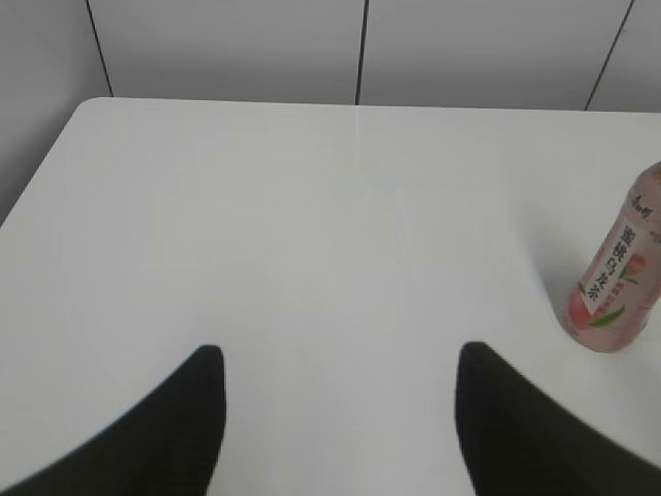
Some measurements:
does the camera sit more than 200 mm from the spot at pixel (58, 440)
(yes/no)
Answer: yes
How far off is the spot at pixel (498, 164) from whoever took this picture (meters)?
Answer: approximately 0.616 m
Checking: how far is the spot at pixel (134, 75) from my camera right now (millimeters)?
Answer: approximately 750 mm
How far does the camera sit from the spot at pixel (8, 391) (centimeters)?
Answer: approximately 38.0 cm
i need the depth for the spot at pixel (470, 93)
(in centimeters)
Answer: approximately 75.9 cm
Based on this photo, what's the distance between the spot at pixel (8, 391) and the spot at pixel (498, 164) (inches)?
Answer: approximately 21.2 in
